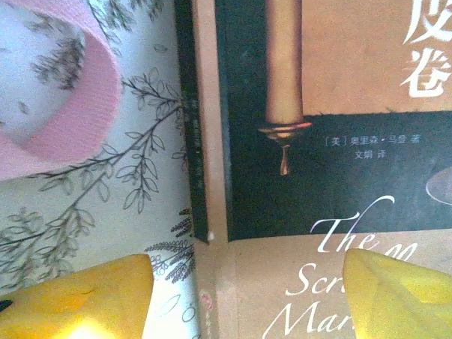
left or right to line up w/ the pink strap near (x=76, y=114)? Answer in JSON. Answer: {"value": "left"}
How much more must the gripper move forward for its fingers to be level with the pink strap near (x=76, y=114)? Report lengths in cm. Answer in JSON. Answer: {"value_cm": 1.5}
